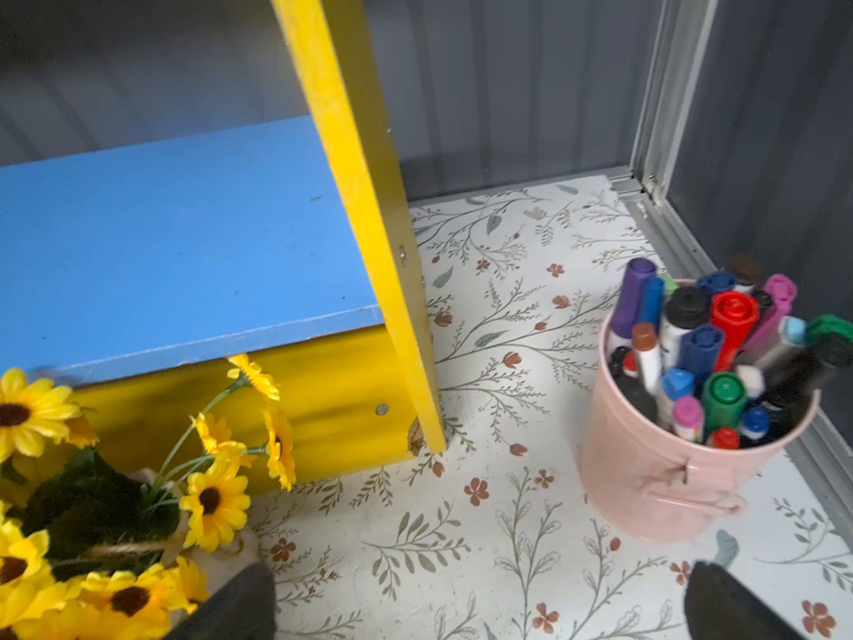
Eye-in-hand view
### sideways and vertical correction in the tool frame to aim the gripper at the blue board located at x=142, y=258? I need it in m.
0.183 metres left, 0.027 metres up.

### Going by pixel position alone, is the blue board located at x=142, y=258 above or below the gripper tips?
Above.

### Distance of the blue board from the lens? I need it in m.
About 0.223 metres.

